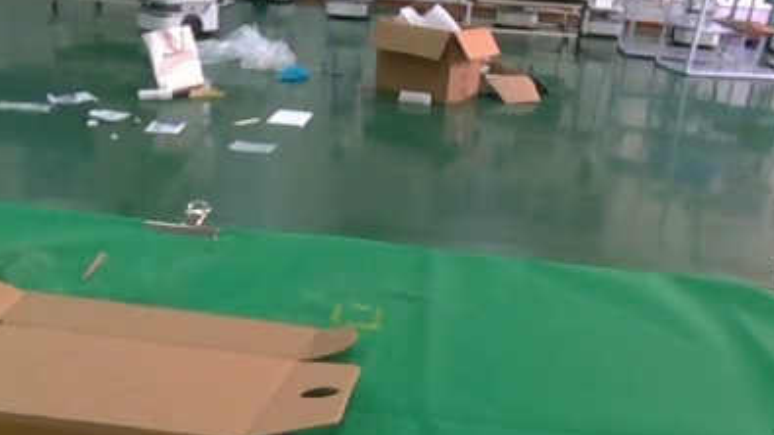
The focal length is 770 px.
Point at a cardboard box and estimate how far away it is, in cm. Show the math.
Pixel: (422, 59)
Edge pixels: (429, 92), (435, 29)
Size in pixels = √((435 - 429)² + (92 - 29)²) = 63 px
Actual size ≈ 32.4 cm
Depth = focal length · actual size / size in pixels = 770 · 32.4 / 63 = 396.0 cm
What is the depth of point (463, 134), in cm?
371.4
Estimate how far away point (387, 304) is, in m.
0.65
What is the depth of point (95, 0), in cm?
569.3
